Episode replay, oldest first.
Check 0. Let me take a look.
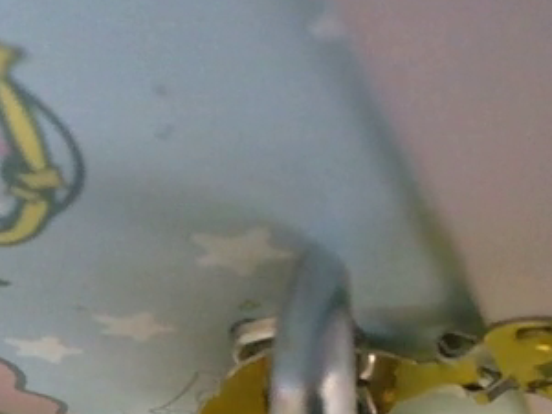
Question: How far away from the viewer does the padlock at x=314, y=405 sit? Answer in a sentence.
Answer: The estimated depth of the padlock at x=314, y=405 from the camera is 0.052 meters.

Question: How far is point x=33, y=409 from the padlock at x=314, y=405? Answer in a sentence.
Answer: A straight line from point x=33, y=409 to the padlock at x=314, y=405 would be 0.056 meters long.

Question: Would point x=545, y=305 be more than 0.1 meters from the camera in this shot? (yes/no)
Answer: No.

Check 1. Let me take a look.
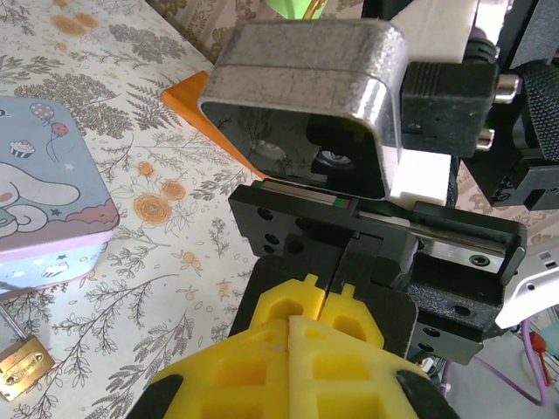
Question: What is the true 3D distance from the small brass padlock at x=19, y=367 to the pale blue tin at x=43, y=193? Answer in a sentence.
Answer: In the real scene, the small brass padlock at x=19, y=367 and the pale blue tin at x=43, y=193 are separated by 0.111 meters, point to point.

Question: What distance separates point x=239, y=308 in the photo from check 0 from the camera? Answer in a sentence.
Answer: Looking through the camera, point x=239, y=308 in the photo from check 0 is about 0.067 meters away.

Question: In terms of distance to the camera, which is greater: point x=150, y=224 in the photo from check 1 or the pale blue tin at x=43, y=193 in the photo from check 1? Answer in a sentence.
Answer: Between point x=150, y=224 in the photo from check 1 and the pale blue tin at x=43, y=193 in the photo from check 1, the greater distance from the camera belongs to point x=150, y=224 in the photo from check 1.

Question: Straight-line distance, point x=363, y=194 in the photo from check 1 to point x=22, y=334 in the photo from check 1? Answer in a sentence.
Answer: From point x=363, y=194 in the photo from check 1 to point x=22, y=334 in the photo from check 1 it is 0.262 meters.

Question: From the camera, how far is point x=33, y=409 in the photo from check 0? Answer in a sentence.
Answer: The z-distance from the camera to point x=33, y=409 in the photo from check 0 is 0.095 meters.

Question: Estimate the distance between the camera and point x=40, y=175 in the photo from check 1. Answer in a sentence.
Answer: The camera depth at point x=40, y=175 in the photo from check 1 is 0.228 meters.

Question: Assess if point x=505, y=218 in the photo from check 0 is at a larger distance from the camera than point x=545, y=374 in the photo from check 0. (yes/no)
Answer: No.

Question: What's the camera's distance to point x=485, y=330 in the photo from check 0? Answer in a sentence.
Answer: Point x=485, y=330 in the photo from check 0 appears at a camera distance of 0.069 meters.

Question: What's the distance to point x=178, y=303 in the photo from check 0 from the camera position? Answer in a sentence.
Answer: Point x=178, y=303 in the photo from check 0 has a depth from the camera of 0.068 meters.

